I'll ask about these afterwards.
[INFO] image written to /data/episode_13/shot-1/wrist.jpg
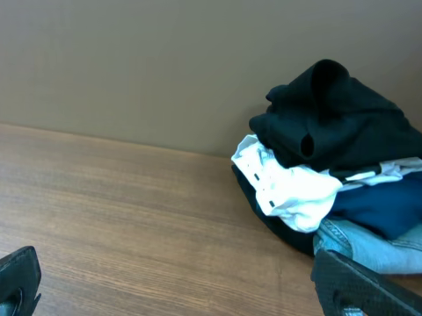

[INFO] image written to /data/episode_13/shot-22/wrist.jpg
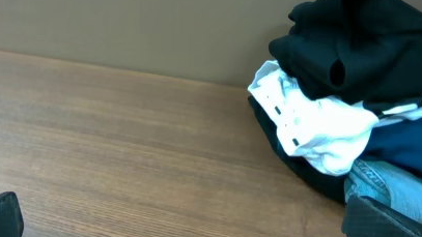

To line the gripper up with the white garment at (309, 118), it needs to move 13.3 centimeters right.
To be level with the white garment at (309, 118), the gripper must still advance 26.1 centimeters.
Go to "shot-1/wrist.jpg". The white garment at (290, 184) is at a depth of 37.3 centimeters.
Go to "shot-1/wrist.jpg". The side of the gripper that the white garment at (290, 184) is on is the right.
